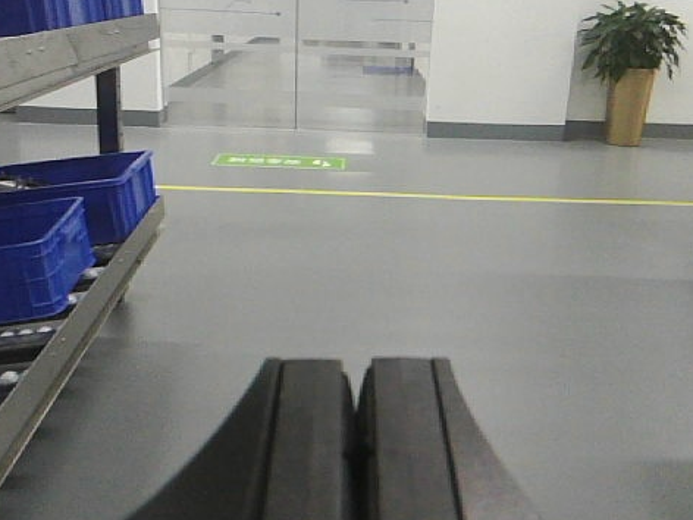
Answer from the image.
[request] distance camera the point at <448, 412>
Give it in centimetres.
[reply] around 10 cm
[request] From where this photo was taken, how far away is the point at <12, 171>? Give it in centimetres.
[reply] around 213 cm
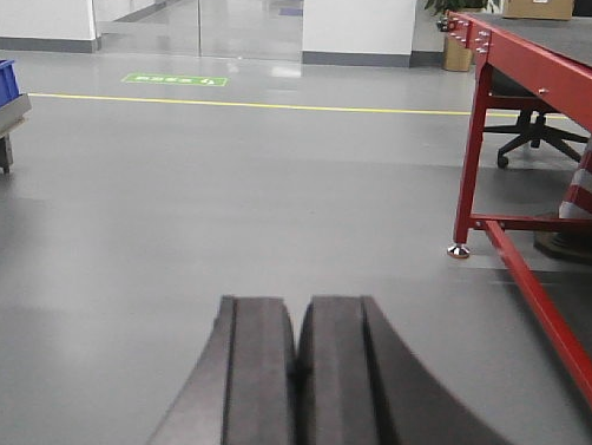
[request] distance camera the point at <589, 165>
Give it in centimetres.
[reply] around 200 cm
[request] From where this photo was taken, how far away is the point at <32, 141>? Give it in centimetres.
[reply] around 297 cm
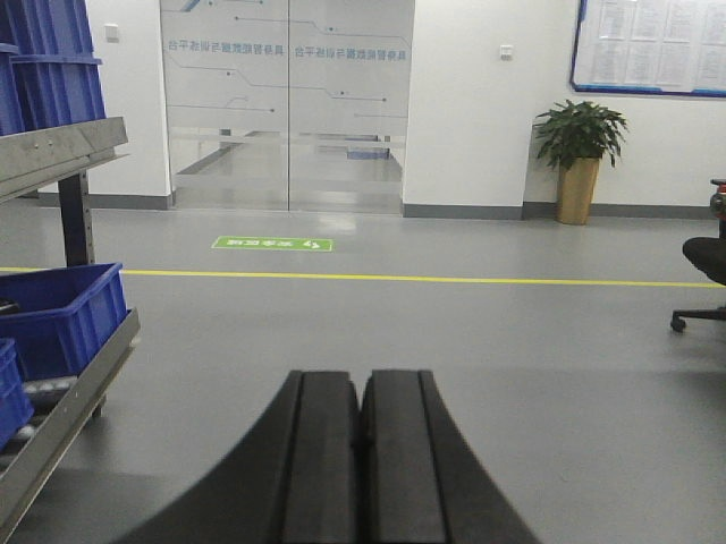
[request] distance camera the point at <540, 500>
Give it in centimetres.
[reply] around 144 cm
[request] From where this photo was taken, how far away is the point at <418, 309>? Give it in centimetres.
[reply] around 260 cm
